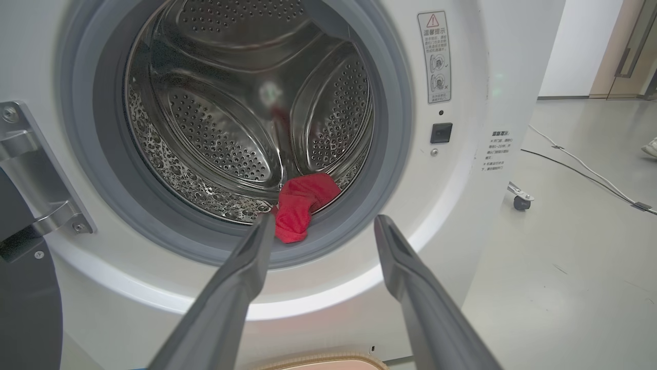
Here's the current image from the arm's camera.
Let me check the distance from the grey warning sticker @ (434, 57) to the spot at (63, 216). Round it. 36 centimeters
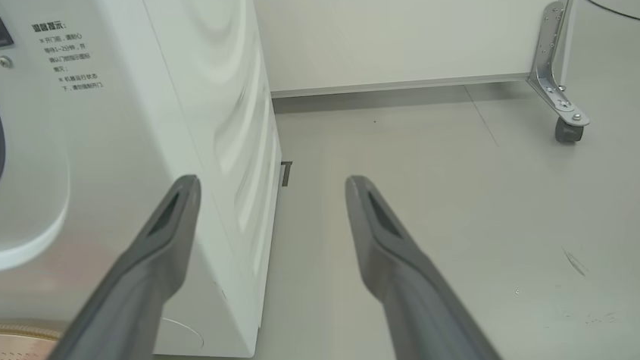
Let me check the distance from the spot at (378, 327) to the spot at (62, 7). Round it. 50 centimeters
